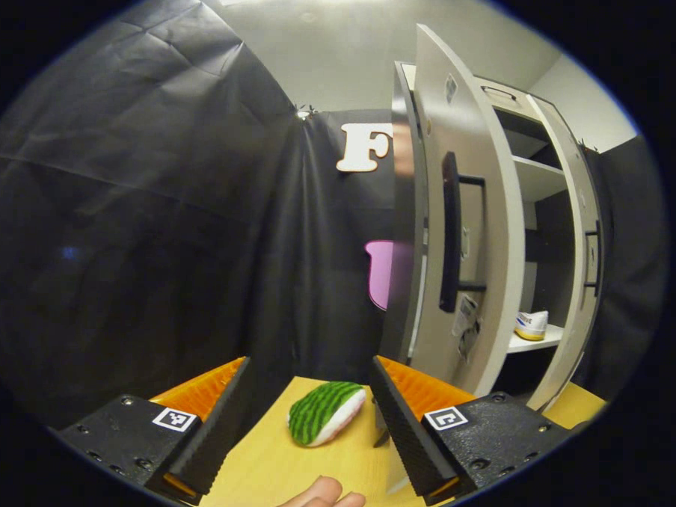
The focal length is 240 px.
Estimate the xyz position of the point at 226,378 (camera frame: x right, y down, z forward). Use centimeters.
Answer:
(-5.8, 7.9, 10.3)

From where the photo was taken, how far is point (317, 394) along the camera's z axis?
496 millimetres

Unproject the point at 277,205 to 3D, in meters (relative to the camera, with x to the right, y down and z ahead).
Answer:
(-0.225, -0.206, 0.855)

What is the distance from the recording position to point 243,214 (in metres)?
0.61

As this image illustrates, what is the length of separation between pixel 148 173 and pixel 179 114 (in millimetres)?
156

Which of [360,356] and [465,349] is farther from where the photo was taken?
[360,356]

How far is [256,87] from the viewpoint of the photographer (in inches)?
21.27

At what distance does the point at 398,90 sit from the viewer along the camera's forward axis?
0.46m

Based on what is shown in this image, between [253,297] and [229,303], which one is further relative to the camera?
[253,297]

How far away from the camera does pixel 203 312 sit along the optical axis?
45.9 centimetres

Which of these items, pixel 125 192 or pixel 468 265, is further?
pixel 125 192

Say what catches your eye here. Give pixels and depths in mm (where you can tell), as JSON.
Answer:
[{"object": "wooden desk", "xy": [274, 468]}, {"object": "green-striped shoe", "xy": [324, 413], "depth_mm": 426}]

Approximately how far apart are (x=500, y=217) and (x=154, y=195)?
1.489 feet

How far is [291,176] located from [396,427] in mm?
992

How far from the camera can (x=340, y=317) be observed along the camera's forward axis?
3.116ft

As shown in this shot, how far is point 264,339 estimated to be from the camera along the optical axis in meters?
0.76

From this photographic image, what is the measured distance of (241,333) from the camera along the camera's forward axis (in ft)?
2.10

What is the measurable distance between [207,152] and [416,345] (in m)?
0.59
